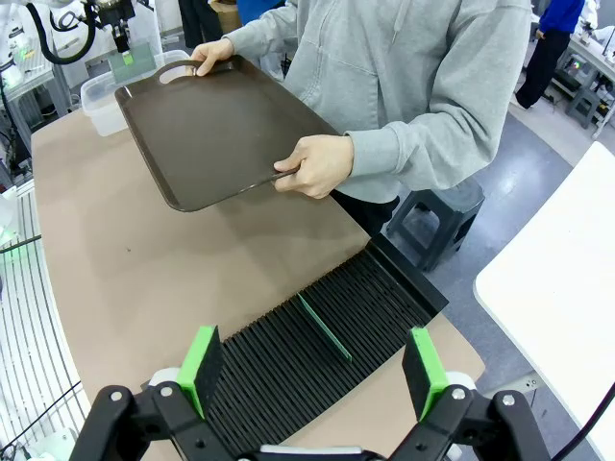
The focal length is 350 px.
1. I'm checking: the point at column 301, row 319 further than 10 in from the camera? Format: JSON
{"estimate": true}
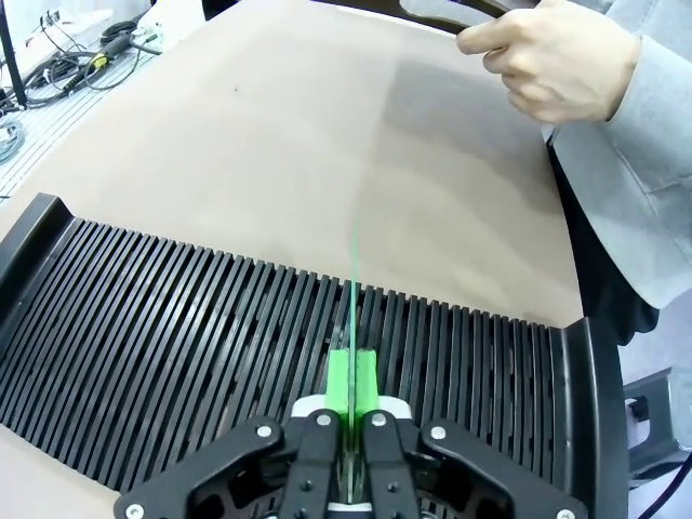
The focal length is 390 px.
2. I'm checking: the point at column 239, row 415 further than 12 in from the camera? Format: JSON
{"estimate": false}
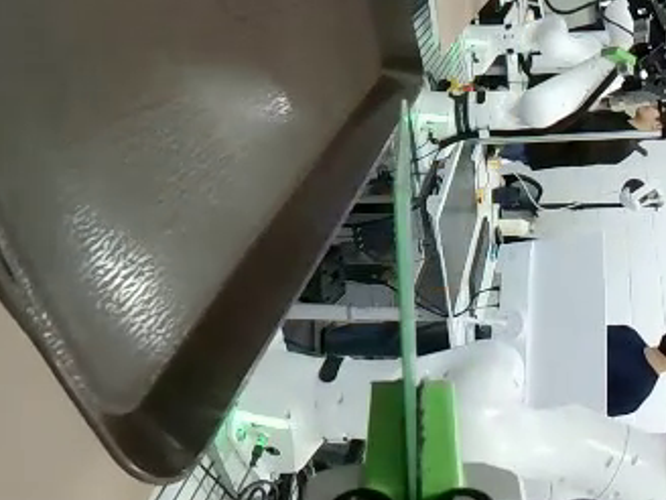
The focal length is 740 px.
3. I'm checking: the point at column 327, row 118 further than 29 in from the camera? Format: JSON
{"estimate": false}
